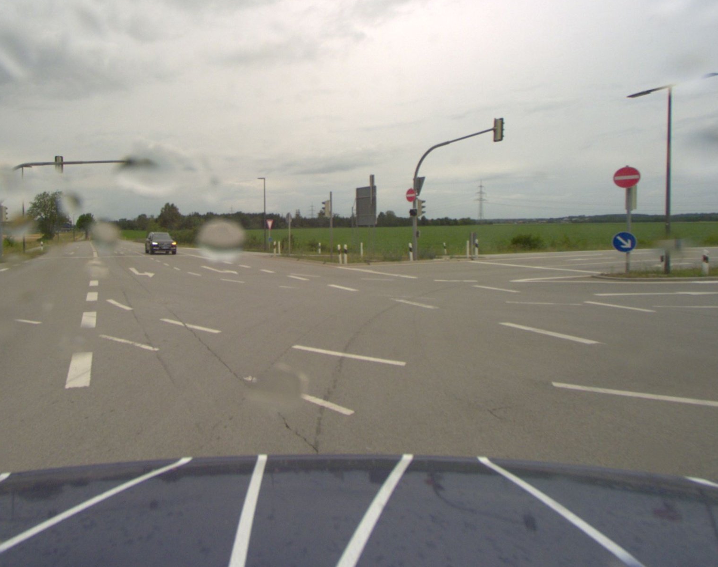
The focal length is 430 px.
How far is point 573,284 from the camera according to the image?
16.1 meters

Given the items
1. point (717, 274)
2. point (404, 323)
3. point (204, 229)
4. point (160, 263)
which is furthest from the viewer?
point (204, 229)

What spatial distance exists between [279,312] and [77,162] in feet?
71.4

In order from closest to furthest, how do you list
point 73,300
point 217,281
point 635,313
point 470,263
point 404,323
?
point 404,323
point 73,300
point 635,313
point 217,281
point 470,263

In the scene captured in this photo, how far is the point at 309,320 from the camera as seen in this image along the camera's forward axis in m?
8.22

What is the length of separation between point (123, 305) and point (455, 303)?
7751 millimetres

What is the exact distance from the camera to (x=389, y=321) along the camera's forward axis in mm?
8466

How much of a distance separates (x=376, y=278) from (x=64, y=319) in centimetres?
1089

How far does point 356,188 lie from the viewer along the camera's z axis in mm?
27174

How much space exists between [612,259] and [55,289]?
29.0m

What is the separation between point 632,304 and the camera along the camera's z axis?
12.0 m

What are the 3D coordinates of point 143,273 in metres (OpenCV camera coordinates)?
(-8.76, -0.32, 16.05)

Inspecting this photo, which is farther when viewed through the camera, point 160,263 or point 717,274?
point 160,263

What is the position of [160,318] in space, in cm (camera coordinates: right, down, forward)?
(-388, 72, 786)

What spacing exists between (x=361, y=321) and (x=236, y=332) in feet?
7.99

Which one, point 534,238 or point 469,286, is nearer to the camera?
point 469,286

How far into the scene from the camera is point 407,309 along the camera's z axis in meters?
9.98

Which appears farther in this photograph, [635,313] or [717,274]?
[717,274]

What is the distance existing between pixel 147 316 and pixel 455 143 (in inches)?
732

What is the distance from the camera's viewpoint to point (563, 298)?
1249 cm

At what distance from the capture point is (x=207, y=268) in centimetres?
1917

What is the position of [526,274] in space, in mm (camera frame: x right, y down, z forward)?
(6419, -449, 19333)

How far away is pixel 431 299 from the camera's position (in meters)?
11.6
